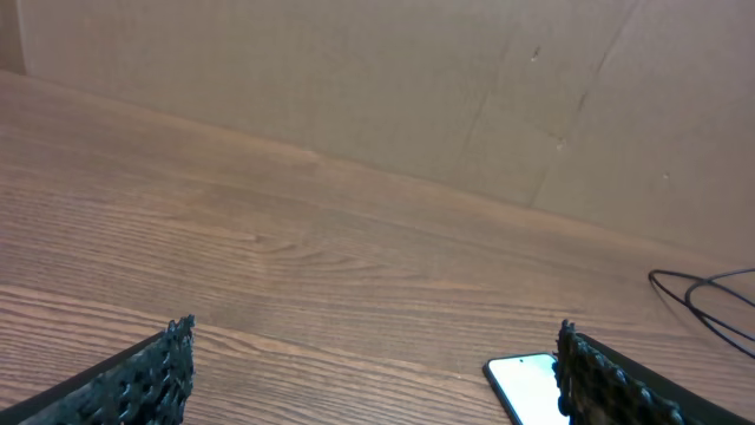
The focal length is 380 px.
**how much left or right till im lined up with the phone
(A) left 11.9 cm (B) right 11.9 cm**
(B)

**what's the forward distance to the phone from the fingertips along the gripper's pointing direction
(A) 27.9 cm (B) 15.6 cm**
(B)

**Robot, how far up or down in your own frame do you need to shift to line up with the phone?
(A) down 19.0 cm (B) up 19.0 cm**
(A)

